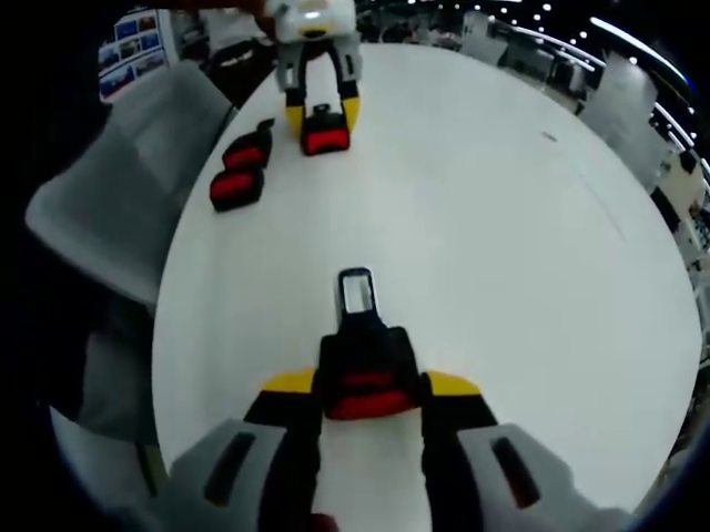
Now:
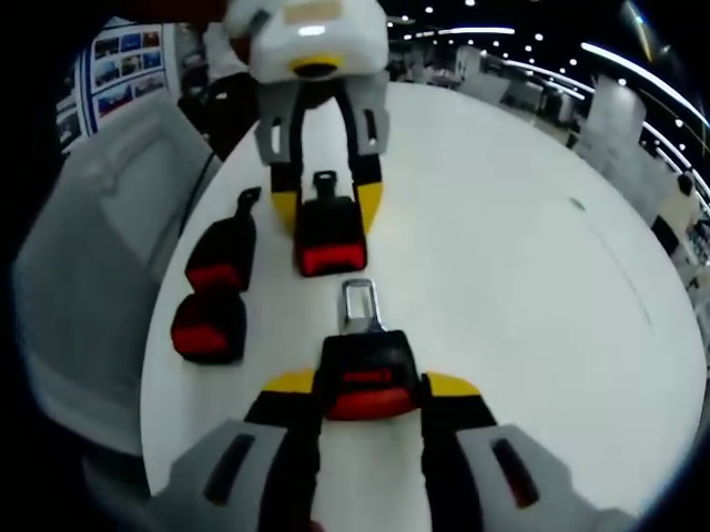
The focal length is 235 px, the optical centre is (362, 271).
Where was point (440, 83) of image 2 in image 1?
[445, 45]
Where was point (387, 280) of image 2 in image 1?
[364, 158]
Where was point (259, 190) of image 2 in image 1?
[273, 119]
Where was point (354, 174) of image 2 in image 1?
[341, 95]
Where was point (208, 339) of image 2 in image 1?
[238, 183]
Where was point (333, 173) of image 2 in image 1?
[327, 105]
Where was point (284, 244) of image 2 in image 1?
[293, 146]
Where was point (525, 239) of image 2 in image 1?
[485, 147]
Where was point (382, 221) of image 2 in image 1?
[365, 130]
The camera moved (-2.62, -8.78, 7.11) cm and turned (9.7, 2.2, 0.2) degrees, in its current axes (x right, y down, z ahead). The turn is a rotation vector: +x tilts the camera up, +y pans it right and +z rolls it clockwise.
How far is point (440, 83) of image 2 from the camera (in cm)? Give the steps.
Match in image 1: (445, 45)
Lens distortion: too large to triangulate
Depth ≈ 352.1 cm
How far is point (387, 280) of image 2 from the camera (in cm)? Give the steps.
Match in image 1: (364, 158)
Lens distortion: too large to triangulate
Depth ≈ 17.8 cm
